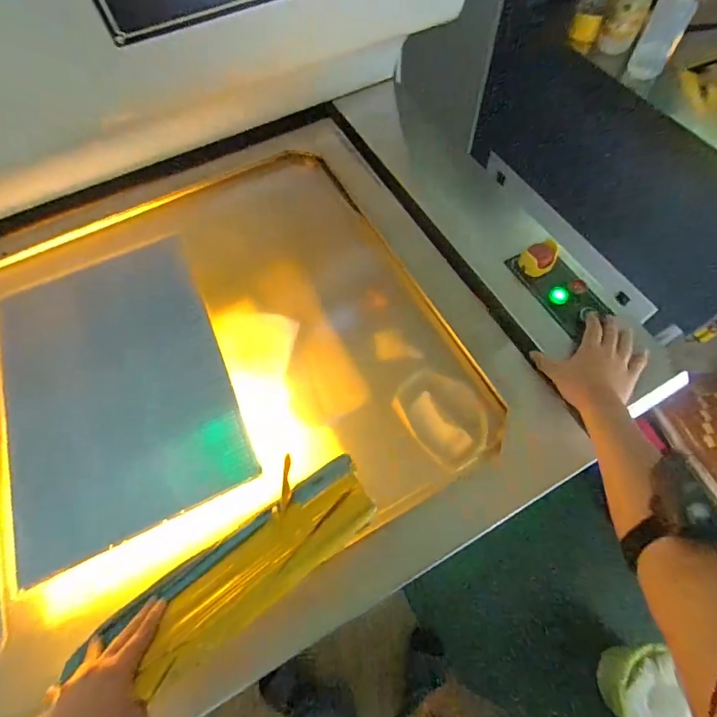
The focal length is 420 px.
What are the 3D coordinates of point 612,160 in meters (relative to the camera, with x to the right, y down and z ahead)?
(0.689, -0.538, 1.089)

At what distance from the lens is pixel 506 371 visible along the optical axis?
25.30 inches

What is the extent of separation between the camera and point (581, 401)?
56.1cm

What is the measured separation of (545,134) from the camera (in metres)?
1.217

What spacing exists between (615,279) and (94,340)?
1.322m

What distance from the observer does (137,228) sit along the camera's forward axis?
0.919 meters

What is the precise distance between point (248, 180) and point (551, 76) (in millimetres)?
906

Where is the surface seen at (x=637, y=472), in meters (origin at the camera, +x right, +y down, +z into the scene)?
(0.305, 0.124, 0.454)

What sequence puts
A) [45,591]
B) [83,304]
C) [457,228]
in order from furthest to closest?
1. [457,228]
2. [83,304]
3. [45,591]

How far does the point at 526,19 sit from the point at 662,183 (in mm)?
584

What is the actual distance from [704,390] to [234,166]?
134.8 cm

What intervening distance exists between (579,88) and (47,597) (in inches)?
61.05

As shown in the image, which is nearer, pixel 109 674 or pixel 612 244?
pixel 109 674

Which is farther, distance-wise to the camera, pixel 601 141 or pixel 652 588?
pixel 601 141

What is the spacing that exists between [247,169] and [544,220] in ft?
3.089

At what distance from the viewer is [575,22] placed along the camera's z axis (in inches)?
39.46

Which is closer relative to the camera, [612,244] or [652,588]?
[652,588]

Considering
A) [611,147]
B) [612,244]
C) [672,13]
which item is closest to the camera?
[672,13]

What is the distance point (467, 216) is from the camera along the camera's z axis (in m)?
1.542

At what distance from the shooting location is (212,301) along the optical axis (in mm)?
1018

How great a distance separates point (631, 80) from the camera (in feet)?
3.033

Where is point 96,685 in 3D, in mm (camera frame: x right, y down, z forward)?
(-255, 318, 430)

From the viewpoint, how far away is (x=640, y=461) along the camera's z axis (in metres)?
0.460
